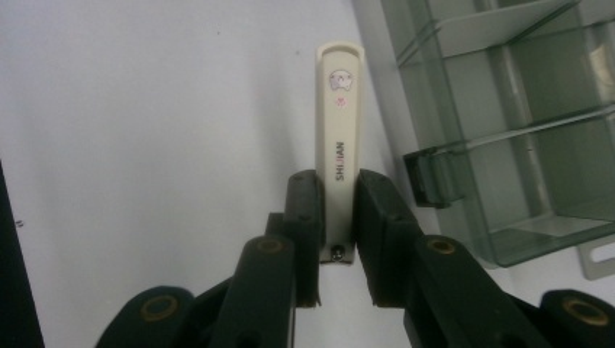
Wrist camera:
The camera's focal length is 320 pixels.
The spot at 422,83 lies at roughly 13.7 cm from the camera.
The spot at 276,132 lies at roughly 15.5 cm from the camera.
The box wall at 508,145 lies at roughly 16.6 cm from the camera.
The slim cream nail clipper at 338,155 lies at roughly 8.4 cm from the camera.
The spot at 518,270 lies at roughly 16.6 cm from the camera.
